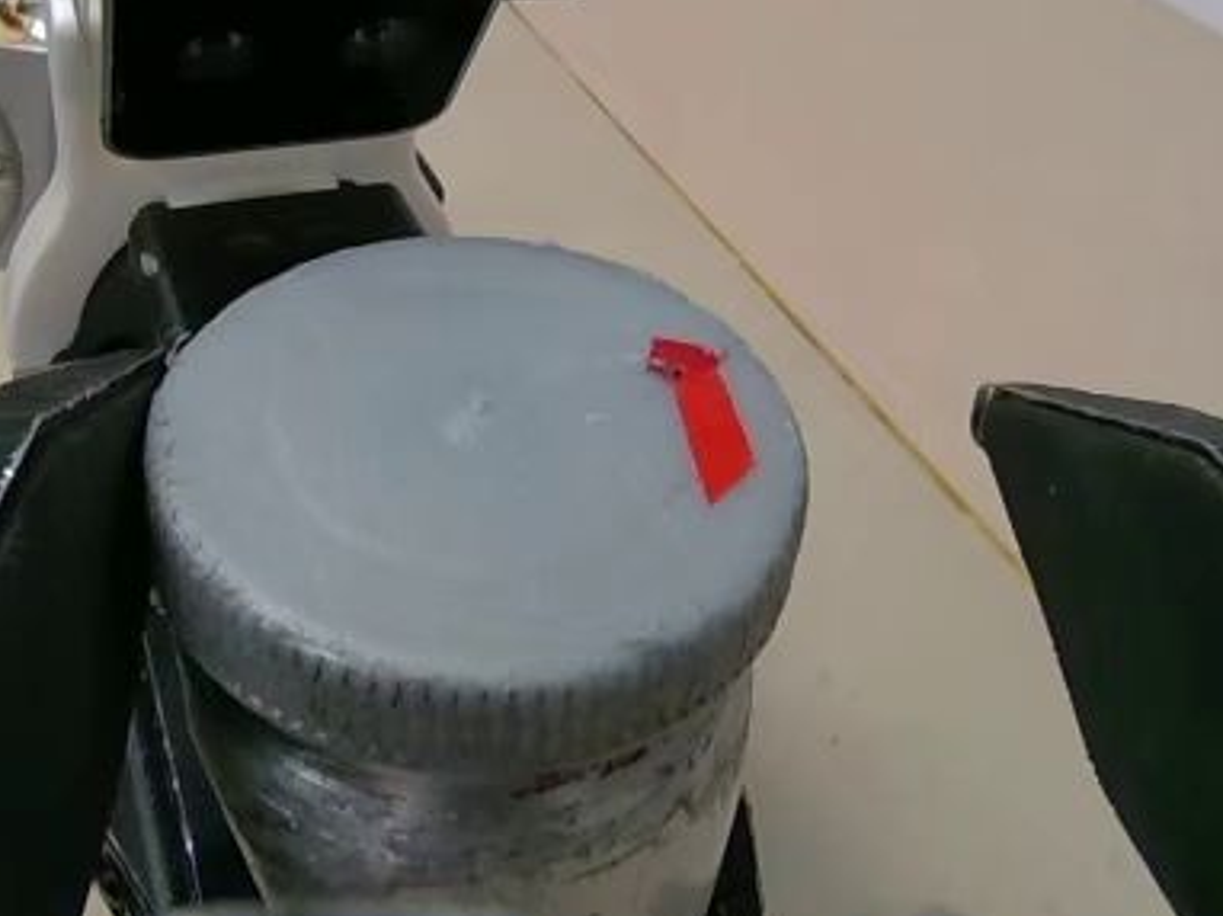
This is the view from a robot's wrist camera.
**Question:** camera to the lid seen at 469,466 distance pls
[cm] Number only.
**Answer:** 8.5

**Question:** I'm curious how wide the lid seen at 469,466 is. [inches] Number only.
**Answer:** 1.7

